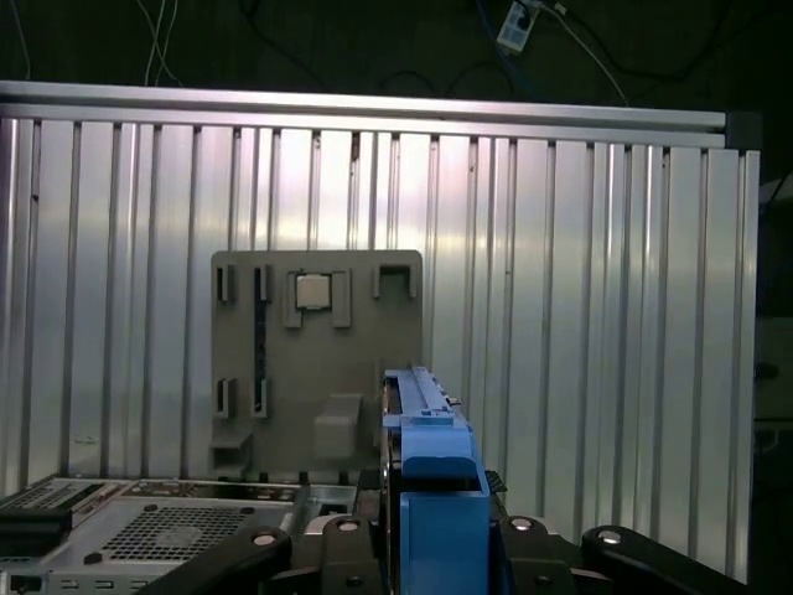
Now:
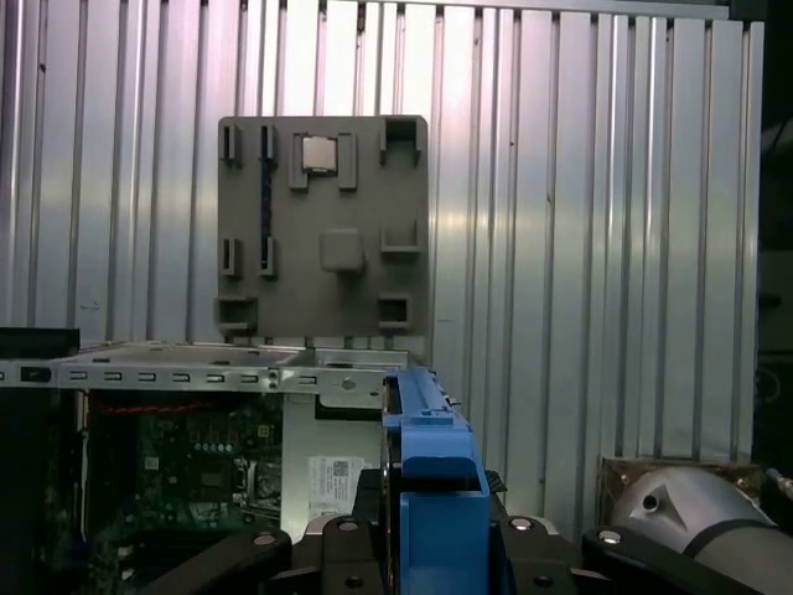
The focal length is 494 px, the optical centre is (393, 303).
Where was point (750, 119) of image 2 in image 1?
[746, 244]
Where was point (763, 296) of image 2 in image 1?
[761, 363]
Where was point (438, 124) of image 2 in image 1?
[433, 254]
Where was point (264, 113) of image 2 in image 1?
[257, 245]
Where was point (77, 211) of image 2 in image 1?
[70, 344]
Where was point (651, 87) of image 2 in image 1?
[648, 213]
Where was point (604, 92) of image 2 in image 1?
[600, 219]
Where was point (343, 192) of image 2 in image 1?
[338, 330]
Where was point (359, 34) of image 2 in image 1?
[353, 161]
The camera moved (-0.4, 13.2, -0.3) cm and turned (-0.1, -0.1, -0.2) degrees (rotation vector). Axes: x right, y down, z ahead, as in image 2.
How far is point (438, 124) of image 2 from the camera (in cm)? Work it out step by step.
In image 1: (433, 254)
Lens distortion: small
With the camera's turn undone = (433, 254) rotated by (0.1, 0.1, 0.2) degrees = (434, 253)
Disparity in y = 253 − 124 = 129 px
Pixels from centre = 253 − 303 = -50 px
Depth = (focal length × move down − pixels from centre × move ahead) ÷ disparity = (494 × 13.2 − (-50) × (-0.3)) ÷ 129 = (6520.8 − 15) ÷ 129 = 6505.8 ÷ 129 = 50.4 cm
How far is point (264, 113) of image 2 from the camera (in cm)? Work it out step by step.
In image 1: (257, 245)
Lens distortion: small
With the camera's turn undone = (257, 245) rotated by (0.1, 0.1, 0.2) degrees = (258, 244)
Disparity in y = 244 − 113 = 131 px
Pixels from centre = 244 − 303 = -59 px
Depth = (focal length × move down − pixels from centre × move ahead) ÷ disparity = (494 × 13.2 − (-59) × (-0.3)) ÷ 131 = (6520.8 − 17.7) ÷ 131 = 6503.1 ÷ 131 = 49.6 cm
